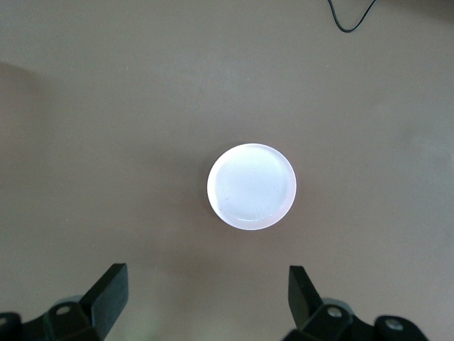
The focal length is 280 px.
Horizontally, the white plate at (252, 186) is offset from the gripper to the right.
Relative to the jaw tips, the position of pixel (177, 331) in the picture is lower.
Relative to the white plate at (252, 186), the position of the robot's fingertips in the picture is lower.
